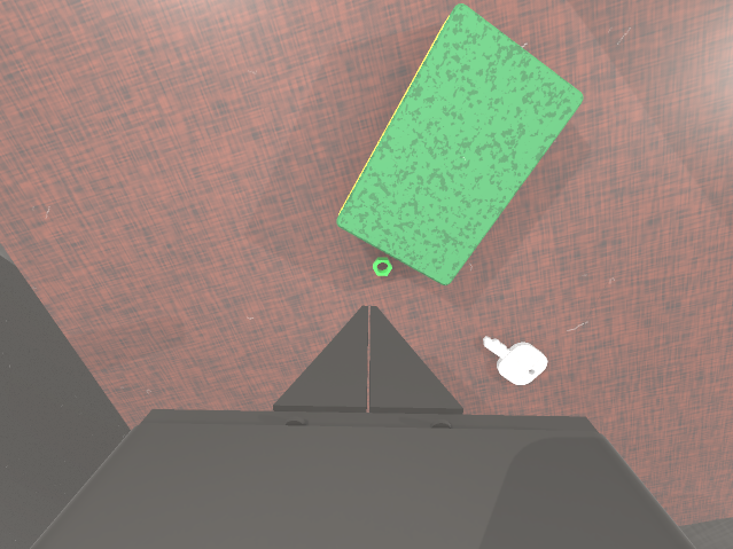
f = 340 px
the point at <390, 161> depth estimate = 15.1 cm.
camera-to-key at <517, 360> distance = 21.5 cm.
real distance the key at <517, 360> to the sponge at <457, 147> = 14.1 cm.
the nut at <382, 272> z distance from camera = 19.3 cm.
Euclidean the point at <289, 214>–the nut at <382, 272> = 6.1 cm.
